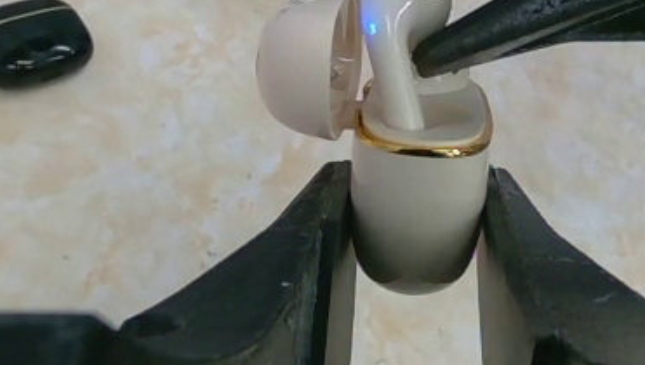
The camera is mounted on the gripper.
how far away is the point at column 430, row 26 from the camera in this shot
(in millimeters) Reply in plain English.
From the viewpoint of this photo, the point at column 430, row 26 is 115 mm away.
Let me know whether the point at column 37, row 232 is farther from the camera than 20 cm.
yes
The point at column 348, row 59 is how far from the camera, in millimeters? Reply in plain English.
In camera coordinates, the point at column 348, row 59 has a depth of 117 mm.
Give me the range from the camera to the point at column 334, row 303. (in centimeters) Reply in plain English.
From the lens, the point at column 334, row 303 is about 10.6 cm away.
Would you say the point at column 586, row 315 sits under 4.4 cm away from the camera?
no
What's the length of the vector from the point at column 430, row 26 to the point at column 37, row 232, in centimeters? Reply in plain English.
The 3D distance between the point at column 430, row 26 and the point at column 37, row 232 comes to 27.3 cm.
